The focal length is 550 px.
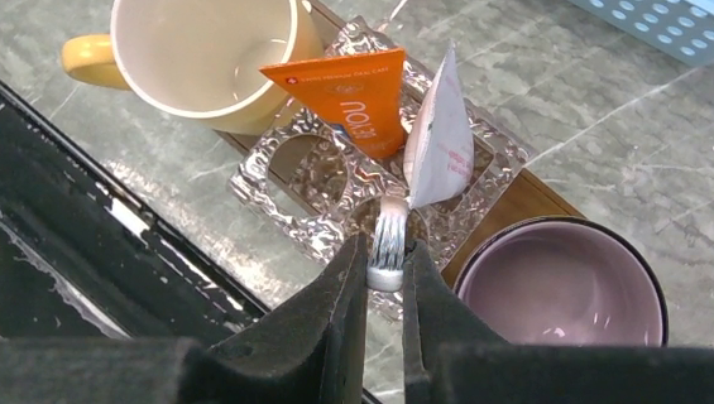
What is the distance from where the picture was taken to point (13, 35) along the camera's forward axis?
39.5 centimetres

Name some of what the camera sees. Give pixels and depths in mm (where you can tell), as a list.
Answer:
- clear holder (298, 178)
- tray (520, 203): 305 mm

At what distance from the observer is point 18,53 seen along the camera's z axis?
394 mm

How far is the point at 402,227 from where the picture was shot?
0.451ft

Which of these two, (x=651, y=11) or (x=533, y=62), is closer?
(x=651, y=11)

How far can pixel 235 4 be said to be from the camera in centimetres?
28.2

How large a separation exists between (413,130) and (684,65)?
0.25 meters

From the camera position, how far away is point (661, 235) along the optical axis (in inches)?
12.51

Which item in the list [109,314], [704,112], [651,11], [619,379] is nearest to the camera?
[619,379]

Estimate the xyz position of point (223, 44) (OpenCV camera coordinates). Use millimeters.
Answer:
(-73, -87, 306)

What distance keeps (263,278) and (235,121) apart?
142mm

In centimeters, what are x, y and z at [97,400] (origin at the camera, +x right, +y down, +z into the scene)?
(-1.5, 1.1, 3.3)

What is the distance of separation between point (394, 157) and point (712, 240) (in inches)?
8.40

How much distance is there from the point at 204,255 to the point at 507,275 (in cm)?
19.4

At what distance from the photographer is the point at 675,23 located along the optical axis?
0.27m

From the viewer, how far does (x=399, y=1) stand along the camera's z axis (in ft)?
1.15

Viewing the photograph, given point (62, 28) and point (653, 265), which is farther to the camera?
point (62, 28)

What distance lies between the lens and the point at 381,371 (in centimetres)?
4.0
